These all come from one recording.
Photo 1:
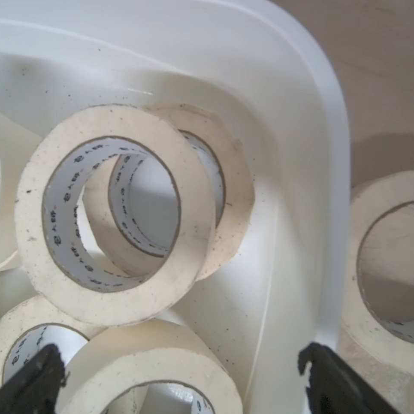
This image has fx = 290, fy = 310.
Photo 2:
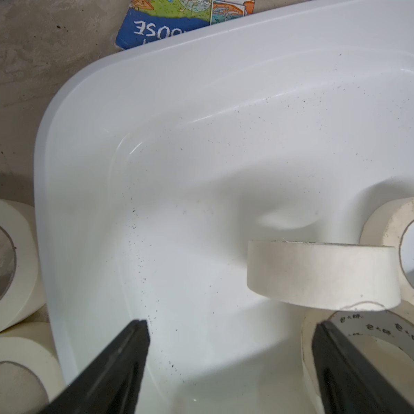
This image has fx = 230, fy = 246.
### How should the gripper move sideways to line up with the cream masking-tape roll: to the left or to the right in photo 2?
right

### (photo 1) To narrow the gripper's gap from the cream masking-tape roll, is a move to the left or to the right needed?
left

